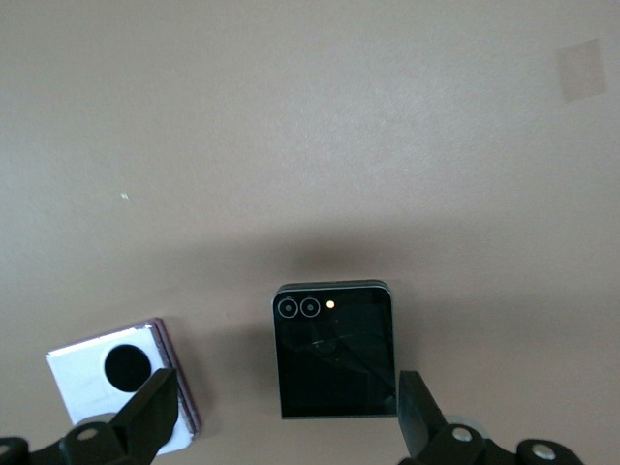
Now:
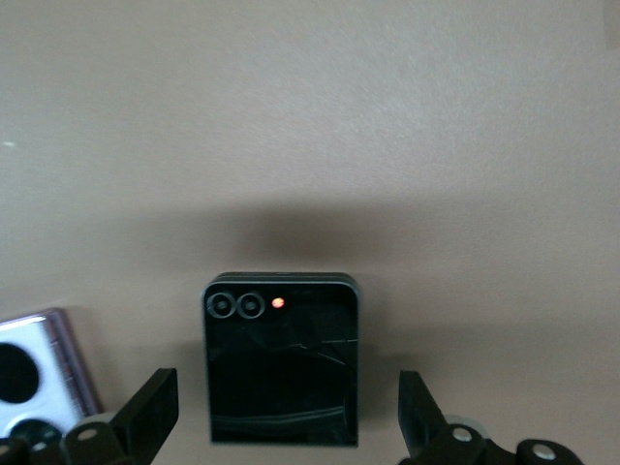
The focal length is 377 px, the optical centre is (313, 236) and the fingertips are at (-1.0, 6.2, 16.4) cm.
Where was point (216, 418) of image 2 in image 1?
[285, 397]
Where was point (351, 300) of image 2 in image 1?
[385, 300]
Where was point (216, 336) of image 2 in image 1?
[283, 332]
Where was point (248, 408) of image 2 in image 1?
[310, 388]
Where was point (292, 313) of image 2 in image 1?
[341, 311]
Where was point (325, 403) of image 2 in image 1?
[371, 381]
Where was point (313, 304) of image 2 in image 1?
[356, 304]
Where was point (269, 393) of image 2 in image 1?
[327, 375]
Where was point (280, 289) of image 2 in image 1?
[331, 293]
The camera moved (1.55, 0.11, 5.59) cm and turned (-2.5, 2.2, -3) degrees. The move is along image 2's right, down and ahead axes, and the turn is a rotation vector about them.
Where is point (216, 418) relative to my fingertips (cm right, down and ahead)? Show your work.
Same point in image 1: (285, 397)
Lens distortion: small
With the camera's turn undone = (285, 397) rotated by (2.5, -2.2, 3) degrees = (263, 376)
Disparity in x = 263 − 216 = 47 px
Pixels from centre = 263 − 313 = -50 px
Depth = (focal length × move right − pixels from centre × move ahead) / disparity = (377 × 1.55 − (-50) × 5.59) / 47 = (584.35 − (-279.5)) / 47 = 863.85 / 47 = 18.4 cm
Right of the camera = (x − centre x) × depth / focal length = (216 − 313) × 18.4 / 377 = -4.7 cm
Down from the camera = (y − centre y) × depth / focal length = (418 − 236) × 18.4 / 377 = 8.9 cm
From the fingertips = (right, down, depth) − fingertips = (-4.7, 8.9, 18.4) − (-1.0, 6.2, 16.4) = (-3.7, 2.7, 2.0) cm
Would closing now pinch that exact spot? no
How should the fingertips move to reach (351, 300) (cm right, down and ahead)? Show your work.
Same point in image 1: (385, 300)
Lens distortion: small
With the camera's turn undone = (385, 300) rotated by (2.5, -2.2, 3) degrees = (367, 286)
Disparity in x = 367 − 351 = 16 px
Pixels from centre = 367 − 313 = 54 px
Depth = (focal length × move right − pixels from centre × move ahead) / disparity = (377 × 1.55 − 54 × 5.59) / 16 = (584.35 − 301.86) / 16 = 282.49 / 16 = 17.7 cm
Right of the camera = (x − centre x) × depth / focal length = (351 − 313) × 17.7 / 377 = 1.8 cm
Down from the camera = (y − centre y) × depth / focal length = (300 − 236) × 17.7 / 377 = 3.0 cm
From the fingertips = (right, down, depth) − fingertips = (1.8, 3.0, 17.7) − (-1.0, 6.2, 16.4) = (2.8, -3.2, 1.3) cm
Would closing now pinch that exact spot? no
